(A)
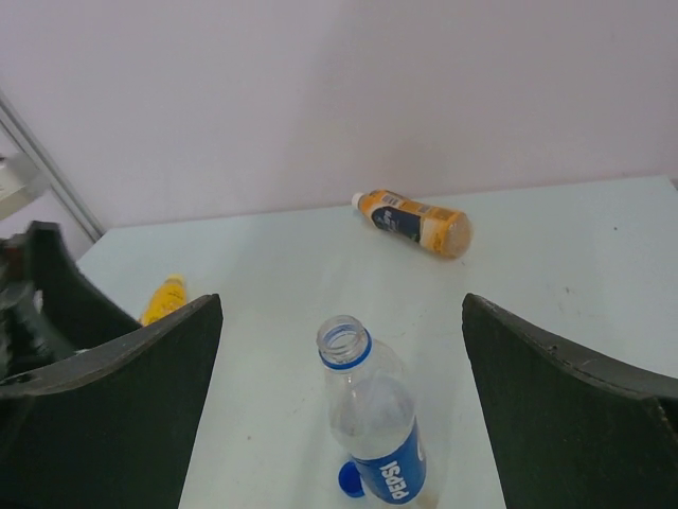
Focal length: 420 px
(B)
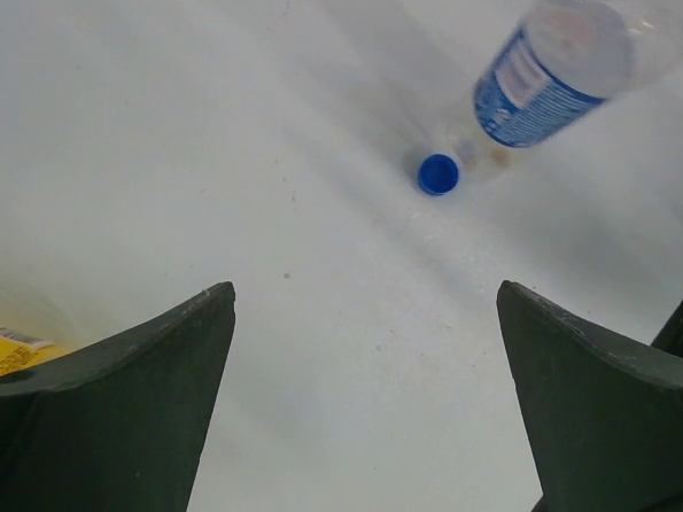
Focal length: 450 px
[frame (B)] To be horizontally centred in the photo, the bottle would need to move left.
